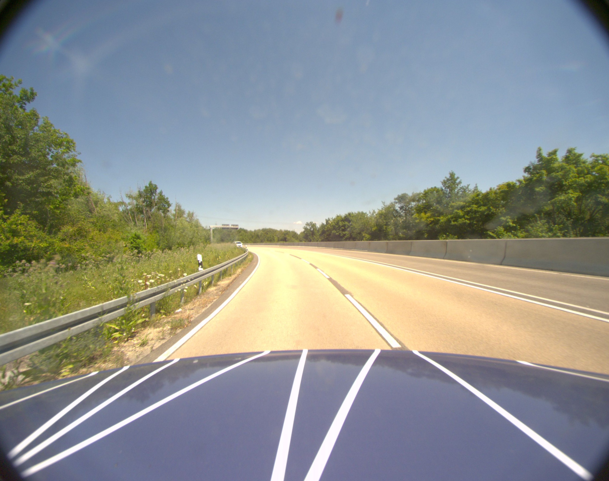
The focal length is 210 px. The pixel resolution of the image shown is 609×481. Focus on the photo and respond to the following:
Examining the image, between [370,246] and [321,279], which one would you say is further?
[370,246]

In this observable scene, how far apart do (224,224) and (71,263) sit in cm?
7001

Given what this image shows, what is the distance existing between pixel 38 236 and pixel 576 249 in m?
21.4

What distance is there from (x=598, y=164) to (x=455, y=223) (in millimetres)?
9030

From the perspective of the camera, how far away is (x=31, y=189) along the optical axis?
11.5 meters

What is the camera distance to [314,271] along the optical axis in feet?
38.6

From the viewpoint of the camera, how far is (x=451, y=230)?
21.6m

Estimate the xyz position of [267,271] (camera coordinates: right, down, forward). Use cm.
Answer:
(-230, 169, 1283)

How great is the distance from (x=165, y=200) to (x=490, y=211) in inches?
1828

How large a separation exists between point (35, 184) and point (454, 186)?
1376 inches

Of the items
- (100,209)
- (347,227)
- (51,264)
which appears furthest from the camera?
(347,227)

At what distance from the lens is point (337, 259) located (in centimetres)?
1726

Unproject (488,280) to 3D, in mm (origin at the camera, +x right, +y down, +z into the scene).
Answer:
(6185, 1271, 7241)

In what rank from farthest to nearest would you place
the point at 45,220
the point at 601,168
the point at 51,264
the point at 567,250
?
the point at 601,168 → the point at 45,220 → the point at 51,264 → the point at 567,250

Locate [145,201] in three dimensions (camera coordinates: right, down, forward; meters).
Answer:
(-27.78, -7.21, 37.06)

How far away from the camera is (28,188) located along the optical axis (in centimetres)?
1141

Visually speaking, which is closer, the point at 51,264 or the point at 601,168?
the point at 51,264

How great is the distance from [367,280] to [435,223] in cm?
2175

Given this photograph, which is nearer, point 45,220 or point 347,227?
point 45,220

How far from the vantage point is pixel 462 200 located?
21.9 m

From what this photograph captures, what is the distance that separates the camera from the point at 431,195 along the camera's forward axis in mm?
27682

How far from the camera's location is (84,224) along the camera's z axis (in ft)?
42.9

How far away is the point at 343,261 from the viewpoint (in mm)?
15422
